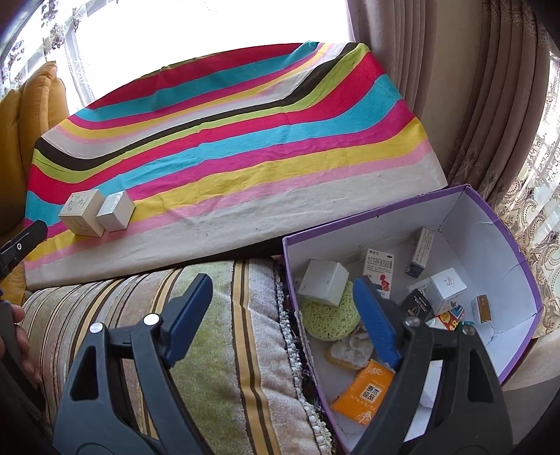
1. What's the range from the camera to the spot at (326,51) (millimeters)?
426
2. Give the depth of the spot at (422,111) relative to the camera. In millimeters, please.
538
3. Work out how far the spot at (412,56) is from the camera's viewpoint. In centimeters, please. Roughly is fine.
37
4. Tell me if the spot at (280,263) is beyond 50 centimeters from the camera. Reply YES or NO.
NO
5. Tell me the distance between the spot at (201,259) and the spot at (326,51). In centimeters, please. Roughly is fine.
56
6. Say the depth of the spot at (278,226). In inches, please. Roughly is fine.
9
